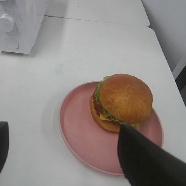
the burger at (122, 102) sideways distance from gripper (centimetres; use signs: + is right) = 9.6
sideways offset of the pink plate at (85, 135) from fingertips (centimetres; count right as positive) = 4.1
fingertips to the burger at (122, 102) along approach axis (centimetres) = 18.4
